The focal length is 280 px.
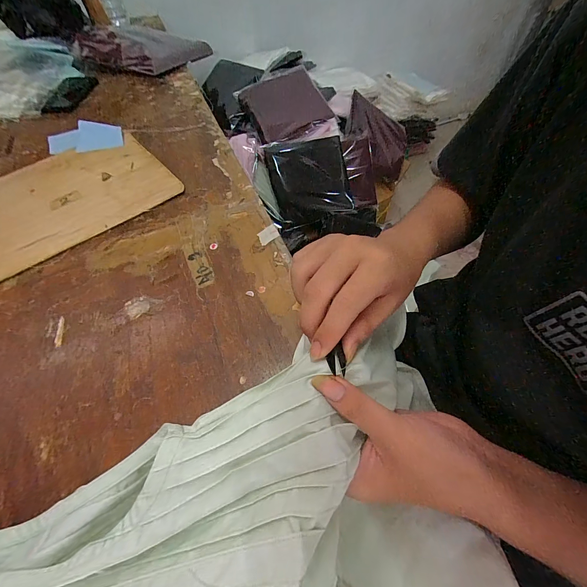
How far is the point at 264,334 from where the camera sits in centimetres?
30.6

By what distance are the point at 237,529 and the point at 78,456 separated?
0.174 m

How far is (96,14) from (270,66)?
0.522 m

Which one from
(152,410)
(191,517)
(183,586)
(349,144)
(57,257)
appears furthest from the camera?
(349,144)

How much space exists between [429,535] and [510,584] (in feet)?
0.157

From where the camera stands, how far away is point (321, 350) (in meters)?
0.192

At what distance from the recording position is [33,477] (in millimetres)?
247

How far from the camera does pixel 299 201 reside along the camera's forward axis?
0.969 metres

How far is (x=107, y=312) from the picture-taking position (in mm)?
333

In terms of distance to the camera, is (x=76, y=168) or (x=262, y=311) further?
(x=76, y=168)

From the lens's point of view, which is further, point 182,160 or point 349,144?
point 349,144

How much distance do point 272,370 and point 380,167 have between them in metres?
1.041

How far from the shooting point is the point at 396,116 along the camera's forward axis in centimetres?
135.9

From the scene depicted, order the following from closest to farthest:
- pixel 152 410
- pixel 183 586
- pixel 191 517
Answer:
pixel 183 586 < pixel 191 517 < pixel 152 410

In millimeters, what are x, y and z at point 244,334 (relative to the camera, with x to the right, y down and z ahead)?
(-52, 43, 306)

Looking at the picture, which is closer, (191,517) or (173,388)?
(191,517)

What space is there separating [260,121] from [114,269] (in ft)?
2.834

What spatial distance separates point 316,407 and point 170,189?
15.90 inches

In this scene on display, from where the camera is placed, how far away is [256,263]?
360mm

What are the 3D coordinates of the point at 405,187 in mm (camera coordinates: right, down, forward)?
(655, -619, 1624)

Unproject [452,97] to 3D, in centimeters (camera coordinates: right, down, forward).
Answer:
(84.1, -103.2, 144.2)

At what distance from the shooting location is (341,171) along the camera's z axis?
99.7 cm

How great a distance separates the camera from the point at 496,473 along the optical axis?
0.564ft
